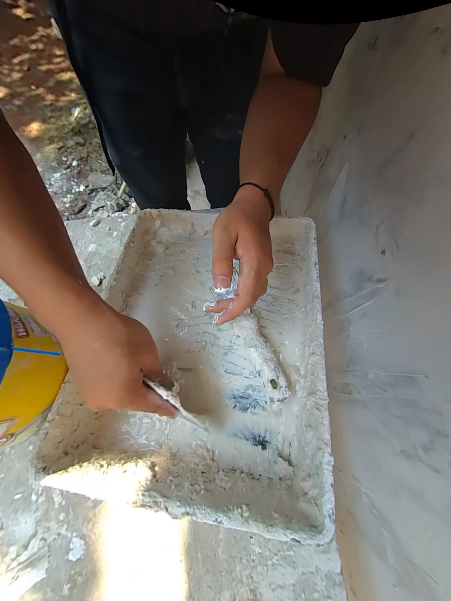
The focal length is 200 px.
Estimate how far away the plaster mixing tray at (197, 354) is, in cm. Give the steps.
Edge pixels: (207, 209), (207, 523)
Actual size ≈ 43.7 cm
Apparent size = 523 - 209 = 314 px
Distance = focal length · actual size / apparent size = 200 · 43.7 / 314 = 27.8 cm
